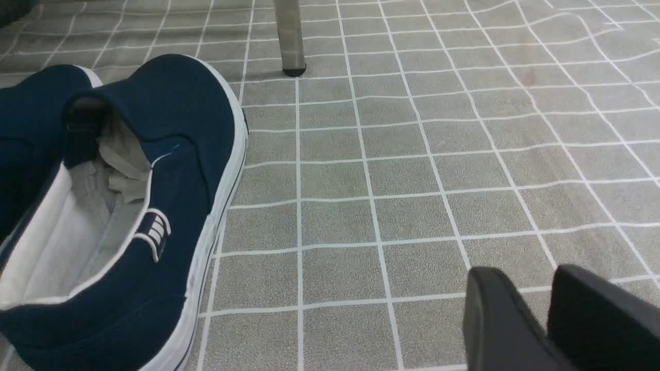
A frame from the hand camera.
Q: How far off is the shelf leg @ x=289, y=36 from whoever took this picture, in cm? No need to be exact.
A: 44
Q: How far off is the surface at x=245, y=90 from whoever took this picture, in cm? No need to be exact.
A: 45
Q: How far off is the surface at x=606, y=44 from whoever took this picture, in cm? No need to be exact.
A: 47
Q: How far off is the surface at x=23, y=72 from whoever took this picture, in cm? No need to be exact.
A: 50
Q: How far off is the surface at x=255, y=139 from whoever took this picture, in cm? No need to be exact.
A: 39
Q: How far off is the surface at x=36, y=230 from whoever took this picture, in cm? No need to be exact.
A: 23
